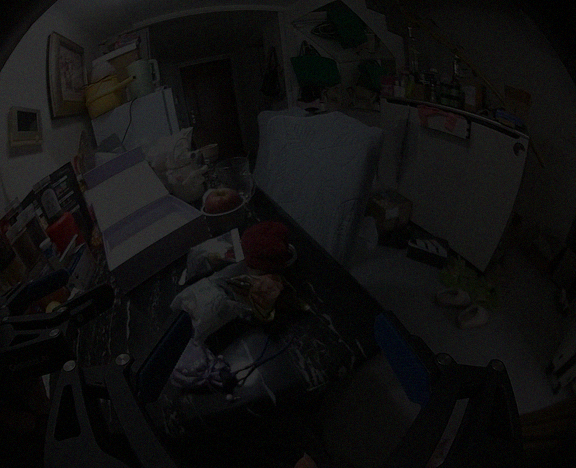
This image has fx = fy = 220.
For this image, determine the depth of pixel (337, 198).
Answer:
About 19.3 in.
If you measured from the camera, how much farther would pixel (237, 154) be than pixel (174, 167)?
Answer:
133.2 in behind.
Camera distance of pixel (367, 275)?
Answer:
I'd say 50.5 in.
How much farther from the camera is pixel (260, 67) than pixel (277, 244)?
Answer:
Looks like 84.2 in.
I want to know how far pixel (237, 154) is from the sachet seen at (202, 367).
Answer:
It's about 166.6 in.
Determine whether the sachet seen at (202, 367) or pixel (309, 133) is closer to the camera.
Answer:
Looks like the sachet seen at (202, 367).
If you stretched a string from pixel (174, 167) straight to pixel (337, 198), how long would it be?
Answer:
I get 17.3 in.
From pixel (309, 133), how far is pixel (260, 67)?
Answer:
Approximately 116.0 in.
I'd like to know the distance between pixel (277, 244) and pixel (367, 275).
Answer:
Best guess: 44.7 in.
